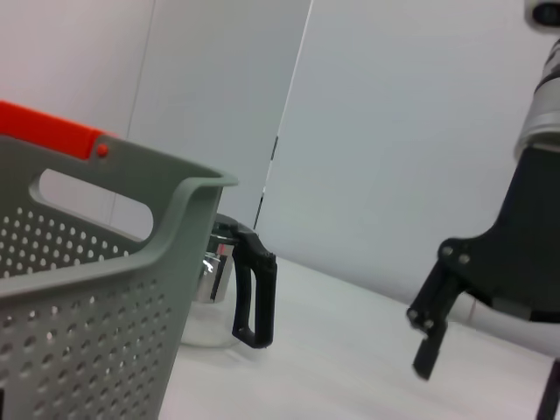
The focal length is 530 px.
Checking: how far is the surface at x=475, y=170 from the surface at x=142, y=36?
532 mm
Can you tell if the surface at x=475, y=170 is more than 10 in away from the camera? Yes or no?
yes
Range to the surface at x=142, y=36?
572 mm
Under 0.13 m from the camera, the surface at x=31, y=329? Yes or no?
no
